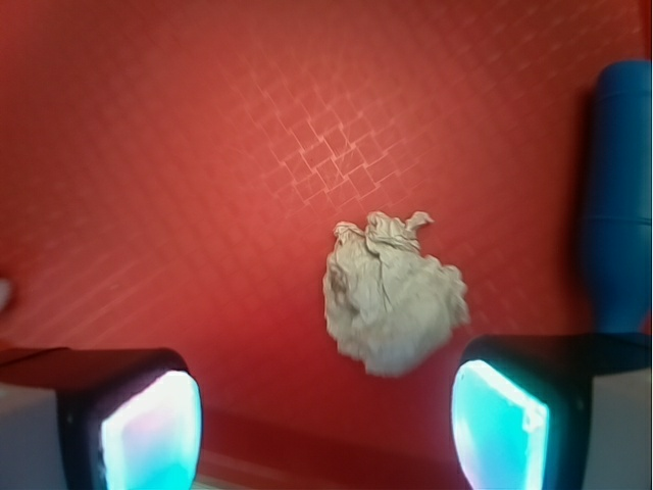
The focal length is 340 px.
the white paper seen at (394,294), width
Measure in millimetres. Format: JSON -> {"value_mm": 46}
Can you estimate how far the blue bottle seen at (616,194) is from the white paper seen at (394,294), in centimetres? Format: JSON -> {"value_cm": 8.0}
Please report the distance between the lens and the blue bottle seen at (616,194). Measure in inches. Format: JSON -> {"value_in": 3.9}
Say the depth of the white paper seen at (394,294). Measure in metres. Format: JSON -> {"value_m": 0.102}
